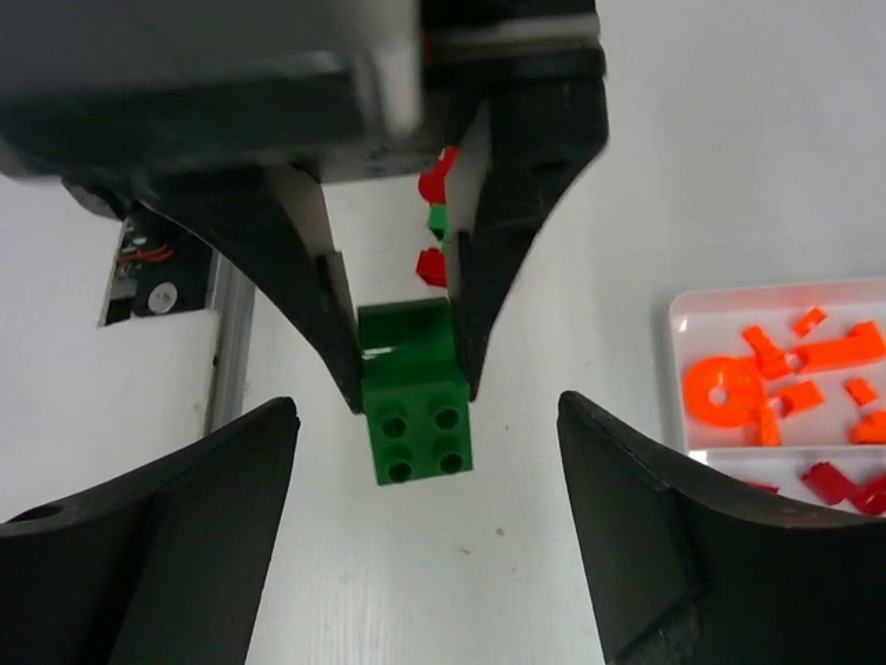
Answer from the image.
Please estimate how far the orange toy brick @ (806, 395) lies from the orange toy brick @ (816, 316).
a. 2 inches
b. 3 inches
a
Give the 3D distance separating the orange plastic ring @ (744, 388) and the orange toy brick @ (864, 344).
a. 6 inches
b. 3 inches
b
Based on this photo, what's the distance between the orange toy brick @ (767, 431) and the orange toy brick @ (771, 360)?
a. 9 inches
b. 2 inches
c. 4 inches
b
